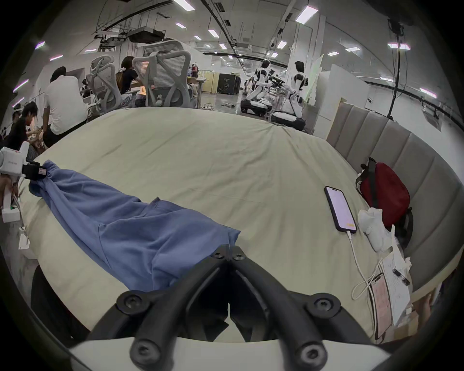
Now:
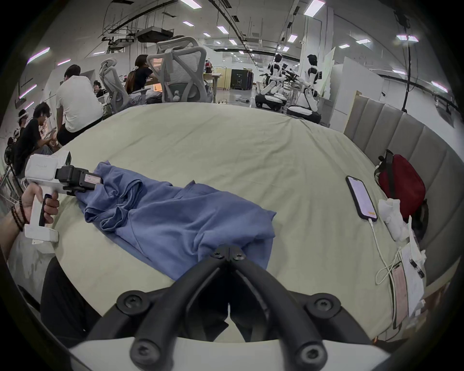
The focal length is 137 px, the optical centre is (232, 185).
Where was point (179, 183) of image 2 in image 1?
[147, 198]
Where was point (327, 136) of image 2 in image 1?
[308, 143]
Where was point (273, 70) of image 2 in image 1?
[260, 75]
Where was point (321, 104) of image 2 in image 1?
[306, 110]
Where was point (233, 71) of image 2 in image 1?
[220, 75]
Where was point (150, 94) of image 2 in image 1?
[137, 96]
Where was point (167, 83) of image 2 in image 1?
[151, 87]
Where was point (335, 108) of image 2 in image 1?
[320, 114]
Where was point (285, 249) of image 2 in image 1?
hidden
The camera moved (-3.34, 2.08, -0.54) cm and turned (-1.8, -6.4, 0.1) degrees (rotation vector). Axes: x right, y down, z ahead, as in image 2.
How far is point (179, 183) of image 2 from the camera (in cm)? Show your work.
In image 1: (147, 198)
Lens distortion: too large to triangulate
Estimated depth ≈ 26.6 cm
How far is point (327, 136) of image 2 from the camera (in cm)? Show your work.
In image 1: (308, 143)
Lens distortion: too large to triangulate
Estimated depth ≈ 61.6 cm
